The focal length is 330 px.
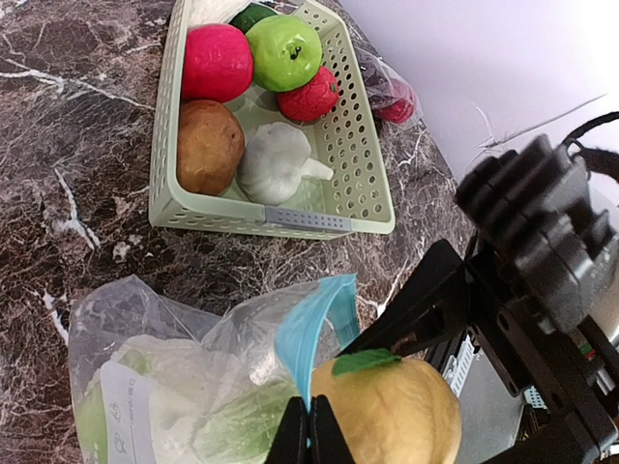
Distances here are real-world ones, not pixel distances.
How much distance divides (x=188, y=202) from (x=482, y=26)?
2.209 ft

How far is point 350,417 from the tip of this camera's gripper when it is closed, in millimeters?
22

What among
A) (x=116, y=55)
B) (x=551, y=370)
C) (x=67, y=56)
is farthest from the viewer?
(x=116, y=55)

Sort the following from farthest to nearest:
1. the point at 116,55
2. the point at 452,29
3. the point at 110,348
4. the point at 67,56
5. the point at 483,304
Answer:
the point at 452,29, the point at 116,55, the point at 67,56, the point at 110,348, the point at 483,304

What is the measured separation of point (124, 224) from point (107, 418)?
13.9 centimetres

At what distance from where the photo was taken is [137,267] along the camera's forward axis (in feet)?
0.74

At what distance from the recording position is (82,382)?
16.8 centimetres

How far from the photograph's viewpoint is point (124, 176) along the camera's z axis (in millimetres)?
236

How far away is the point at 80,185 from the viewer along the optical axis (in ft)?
0.69

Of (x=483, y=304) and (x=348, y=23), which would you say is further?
(x=348, y=23)

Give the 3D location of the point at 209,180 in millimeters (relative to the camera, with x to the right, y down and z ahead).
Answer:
(-66, -38, 230)

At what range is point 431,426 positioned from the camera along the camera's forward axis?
0.10m

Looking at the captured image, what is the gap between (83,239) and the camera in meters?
0.20

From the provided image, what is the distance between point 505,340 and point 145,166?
0.907ft

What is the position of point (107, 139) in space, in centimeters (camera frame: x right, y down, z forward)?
(-15.8, -7.6, 23.2)

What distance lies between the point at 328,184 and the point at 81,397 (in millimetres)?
309

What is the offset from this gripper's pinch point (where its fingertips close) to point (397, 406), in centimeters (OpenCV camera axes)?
(3.1, 0.6, 0.9)

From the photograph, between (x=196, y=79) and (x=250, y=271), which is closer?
(x=196, y=79)

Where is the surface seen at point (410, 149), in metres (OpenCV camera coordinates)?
(0.192, -0.147, 0.550)

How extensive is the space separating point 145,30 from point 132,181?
0.580 feet

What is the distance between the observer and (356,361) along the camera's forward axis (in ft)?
0.42

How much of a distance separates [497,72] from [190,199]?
0.67 meters

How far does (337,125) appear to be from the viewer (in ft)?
1.18

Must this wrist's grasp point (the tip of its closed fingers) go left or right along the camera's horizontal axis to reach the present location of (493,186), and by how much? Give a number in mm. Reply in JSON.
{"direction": "right", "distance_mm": 34}

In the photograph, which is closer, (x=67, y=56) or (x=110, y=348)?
(x=110, y=348)

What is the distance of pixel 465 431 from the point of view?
44.4 cm

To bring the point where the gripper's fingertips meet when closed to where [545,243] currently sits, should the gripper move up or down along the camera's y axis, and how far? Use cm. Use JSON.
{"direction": "up", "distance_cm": 5.2}
